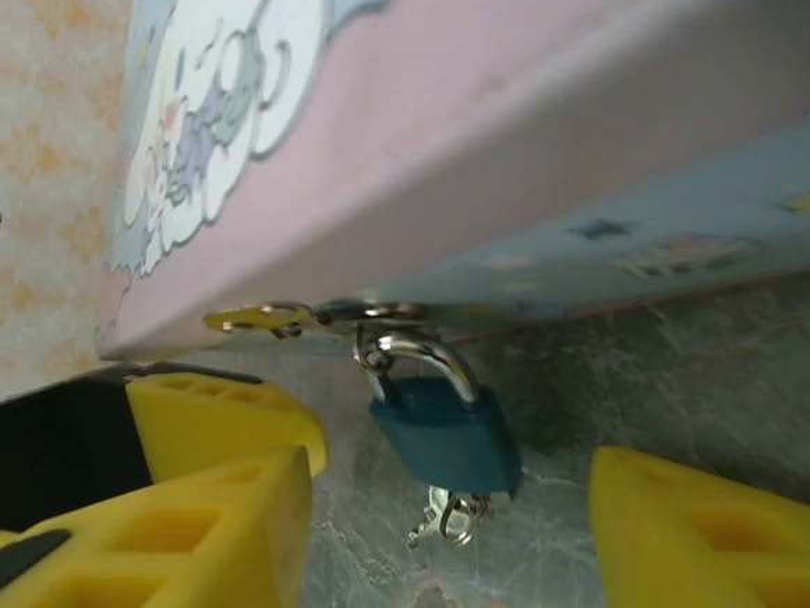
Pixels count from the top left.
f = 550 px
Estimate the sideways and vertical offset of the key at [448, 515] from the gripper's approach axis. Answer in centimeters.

0.1 centimeters to the left / 4.1 centimeters down.

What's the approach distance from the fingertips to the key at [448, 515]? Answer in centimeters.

2.6 centimeters.

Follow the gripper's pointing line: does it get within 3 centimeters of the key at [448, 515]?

No.

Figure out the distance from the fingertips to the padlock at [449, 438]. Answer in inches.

0.2 inches.

